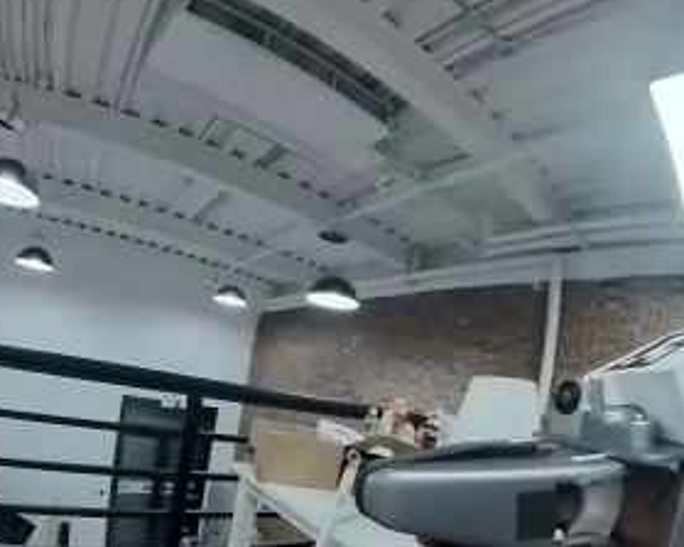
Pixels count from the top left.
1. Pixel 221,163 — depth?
129.8 in
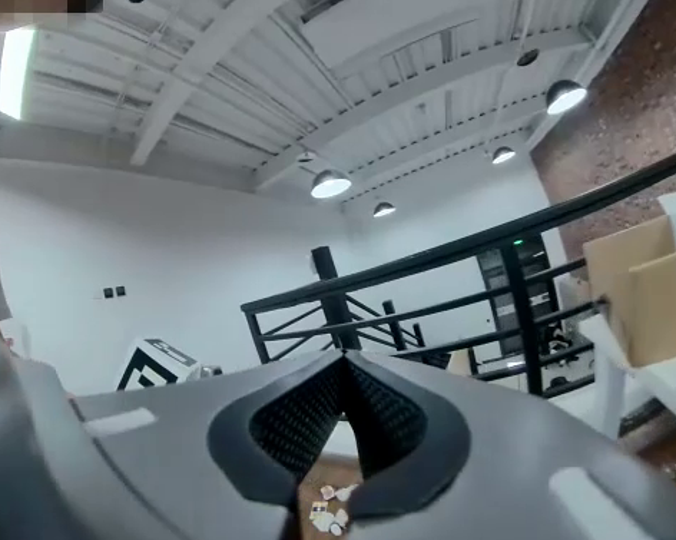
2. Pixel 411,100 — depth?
80.9 in
